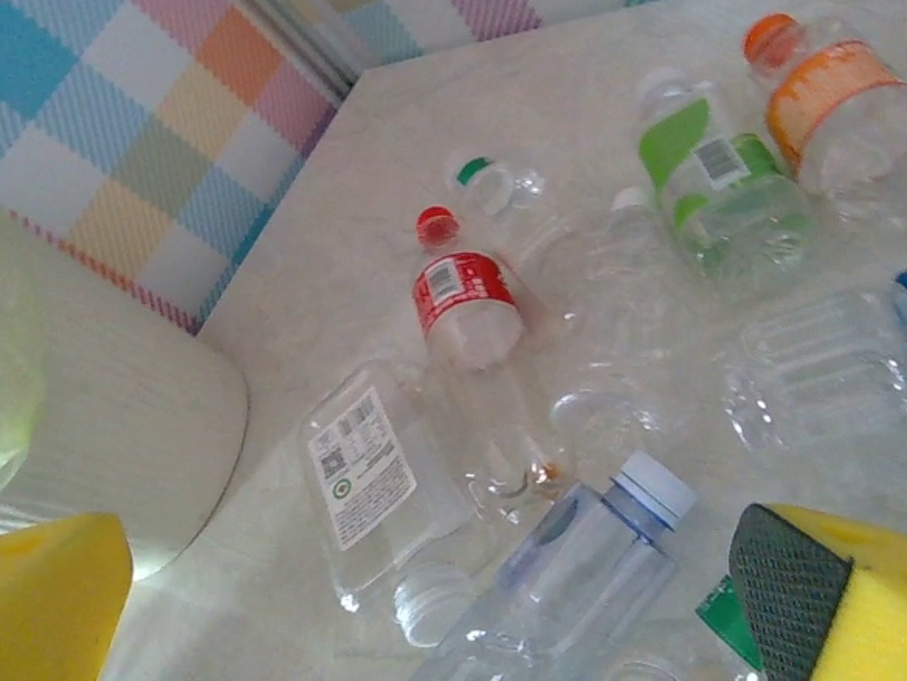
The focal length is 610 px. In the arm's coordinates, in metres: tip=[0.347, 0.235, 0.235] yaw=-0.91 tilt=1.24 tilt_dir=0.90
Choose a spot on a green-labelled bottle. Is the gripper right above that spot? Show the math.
Green-labelled bottle: at (720, 177)
Where the gripper would land: below the image
Offset right in the image ≈ 0.065 m
Offset up in the image ≈ 0.206 m
Image right, in the arm's axes = (cos(yaw), sin(yaw)) = (cos(-0.91), sin(-0.91)) = (0.614, -0.790)
Image up, in the arm's axes = (-sin(yaw), cos(yaw)) = (0.790, 0.614)
Move = offset right × image right + offset up × image up = 0.065 × (0.614, -0.790) + 0.206 × (0.790, 0.614) = (0.203, 0.075) m
Goal = tip + move = (0.347, 0.235) + (0.203, 0.075) = (0.550, 0.310) m
Length of the move = √(0.203² + 0.075²) = 0.216 m
Lined up (within 0.02 m)? 0.216 ≥ 0.02, so no
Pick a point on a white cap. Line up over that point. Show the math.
White cap: at (656, 489)
Where the gripper would land: below the image
Offset right in the image ≈ -0.012 m
Offset up in the image ≈ 0.081 m
Image right, in the arm's axes = (cos(yaw), sin(yaw)) = (cos(-0.91), sin(-0.91)) = (0.614, -0.790)
Image up, in the arm's axes = (-sin(yaw), cos(yaw)) = (0.790, 0.614)
Move = offset right × image right + offset up × image up = -0.012 × (0.614, -0.790) + 0.081 × (0.790, 0.614) = (0.057, 0.059) m
Goal = tip + move = (0.347, 0.235) + (0.057, 0.059) = (0.404, 0.294) m
Length of the move = √(0.057² + 0.059²) = 0.082 m
Already lined up (within 0.02 m)? 0.082 ≥ 0.02, so no
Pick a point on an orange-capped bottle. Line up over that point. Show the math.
Orange-capped bottle: at (824, 92)
Where the gripper would land: below the image
Offset right in the image ≈ 0.120 m
Offset up in the image ≈ 0.228 m
Image right, in the arm's axes = (cos(yaw), sin(yaw)) = (cos(-0.91), sin(-0.91)) = (0.614, -0.790)
Image up, in the arm's axes = (-sin(yaw), cos(yaw)) = (0.790, 0.614)
Move = offset right × image right + offset up × image up = 0.120 × (0.614, -0.790) + 0.228 × (0.790, 0.614) = (0.254, 0.045) m
Goal = tip + move = (0.347, 0.235) + (0.254, 0.045) = (0.601, 0.280) m
Length of the move = √(0.254² + 0.045²) = 0.258 m
Already lined up (within 0.02 m)? 0.258 ≥ 0.02, so no
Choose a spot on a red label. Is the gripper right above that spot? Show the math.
Red label: at (467, 301)
Where the gripper would land: below the image
Offset right in the image ≈ -0.083 m
Offset up in the image ≈ 0.208 m
Image right, in the arm's axes = (cos(yaw), sin(yaw)) = (cos(-0.91), sin(-0.91)) = (0.614, -0.790)
Image up, in the arm's axes = (-sin(yaw), cos(yaw)) = (0.790, 0.614)
Move = offset right × image right + offset up × image up = -0.083 × (0.614, -0.790) + 0.208 × (0.790, 0.614) = (0.113, 0.193) m
Goal = tip + move = (0.347, 0.235) + (0.113, 0.193) = (0.460, 0.428) m
Length of the move = √(0.113² + 0.193²) = 0.224 m
Lined up (within 0.02 m)? 0.224 ≥ 0.02, so no
